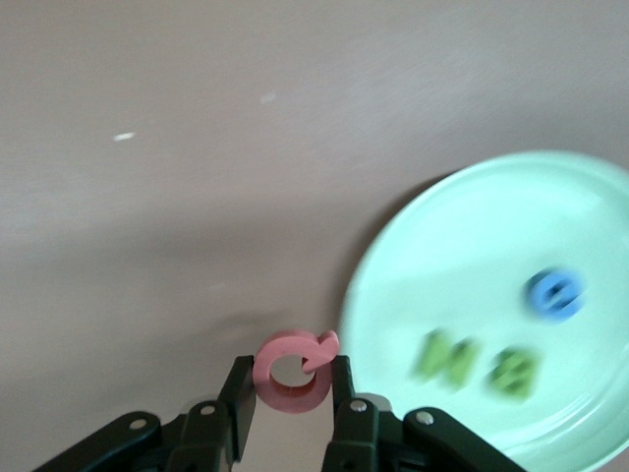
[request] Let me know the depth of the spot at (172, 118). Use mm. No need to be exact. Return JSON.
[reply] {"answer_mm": 207}
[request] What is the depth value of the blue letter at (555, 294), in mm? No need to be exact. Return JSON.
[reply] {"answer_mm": 225}
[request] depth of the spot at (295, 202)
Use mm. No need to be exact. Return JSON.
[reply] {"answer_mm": 217}
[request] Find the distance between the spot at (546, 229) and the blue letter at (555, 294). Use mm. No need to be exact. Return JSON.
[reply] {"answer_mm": 40}
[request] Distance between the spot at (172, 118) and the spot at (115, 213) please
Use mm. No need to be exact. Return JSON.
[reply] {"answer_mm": 62}
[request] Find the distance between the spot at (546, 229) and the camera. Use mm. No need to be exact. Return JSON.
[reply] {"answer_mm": 221}
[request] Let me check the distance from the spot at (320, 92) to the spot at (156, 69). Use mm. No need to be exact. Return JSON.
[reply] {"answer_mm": 89}
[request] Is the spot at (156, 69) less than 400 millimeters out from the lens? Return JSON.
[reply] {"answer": true}
